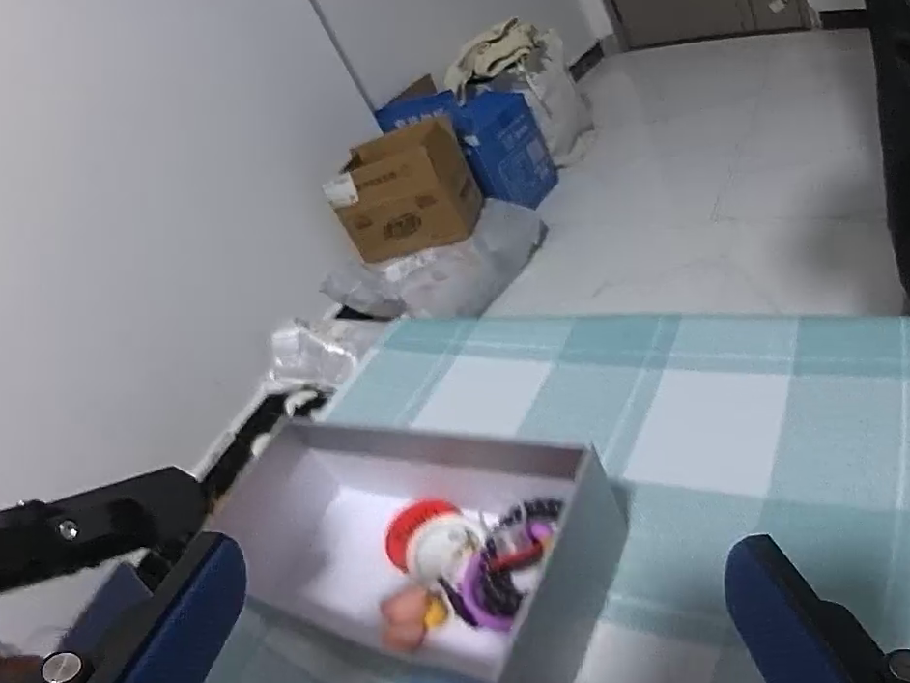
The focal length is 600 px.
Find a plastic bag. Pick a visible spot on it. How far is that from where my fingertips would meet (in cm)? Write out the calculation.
Where the fingertips would meet: pixel (494, 530), depth ≈ 12.9 cm
Plastic bag: pixel (459, 279), depth ≈ 115.2 cm
Forward = object depth - fingertip depth = 115.2 - 12.9 = 102.3 cm
Right of the fingertips ≈ -6.0 cm
Down from the fingertips ≈ -20.5 cm
Straight-line distance = √(forward² + right² + down²) = √(102.3² + (-6.0)² + (-20.5)²) = 104.5 cm
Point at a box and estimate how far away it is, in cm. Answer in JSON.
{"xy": [308, 515], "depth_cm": 32.3}
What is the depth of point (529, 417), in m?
0.333
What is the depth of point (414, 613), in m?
0.245
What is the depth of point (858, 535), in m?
0.200
